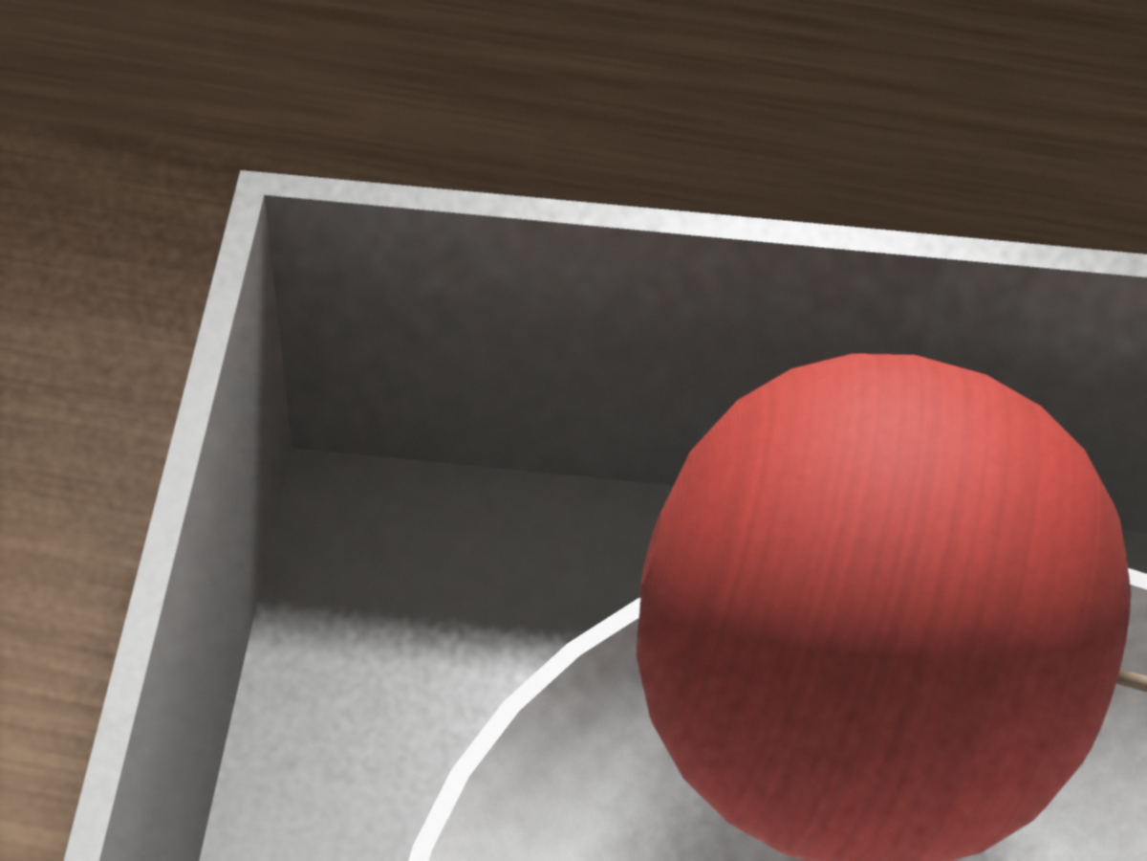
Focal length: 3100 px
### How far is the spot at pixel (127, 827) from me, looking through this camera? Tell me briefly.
Roughly 47.7 centimetres.

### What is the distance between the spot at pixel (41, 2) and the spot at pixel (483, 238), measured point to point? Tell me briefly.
Close to 17.8 centimetres.

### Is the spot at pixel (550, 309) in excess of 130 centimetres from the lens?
no

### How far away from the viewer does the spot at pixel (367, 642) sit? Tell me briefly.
Depth: 56.9 centimetres.

